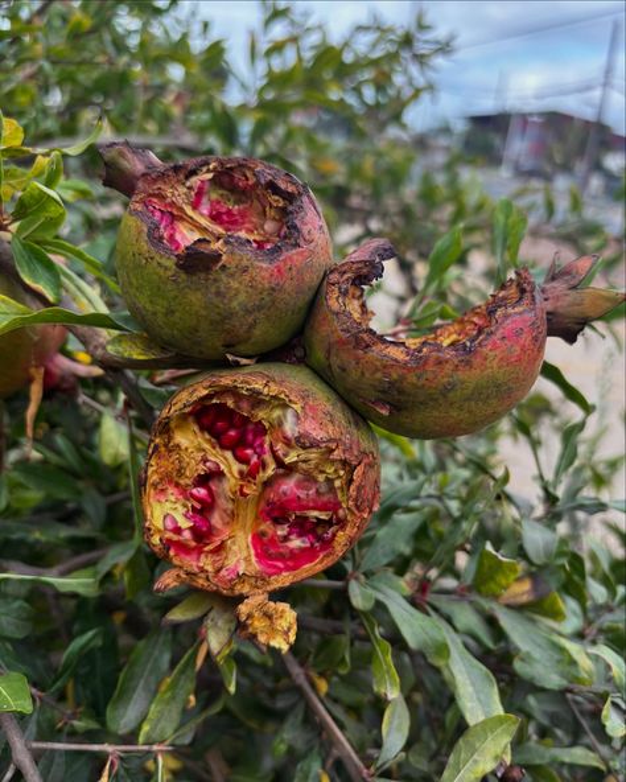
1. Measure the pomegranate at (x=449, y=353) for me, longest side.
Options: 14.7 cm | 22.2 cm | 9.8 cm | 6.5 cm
9.8 cm
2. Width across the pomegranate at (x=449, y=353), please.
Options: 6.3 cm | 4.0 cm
6.3 cm
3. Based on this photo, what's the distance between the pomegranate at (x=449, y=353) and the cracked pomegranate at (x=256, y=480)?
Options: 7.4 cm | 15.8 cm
7.4 cm
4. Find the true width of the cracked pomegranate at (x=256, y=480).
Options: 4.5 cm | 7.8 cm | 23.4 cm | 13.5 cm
7.8 cm
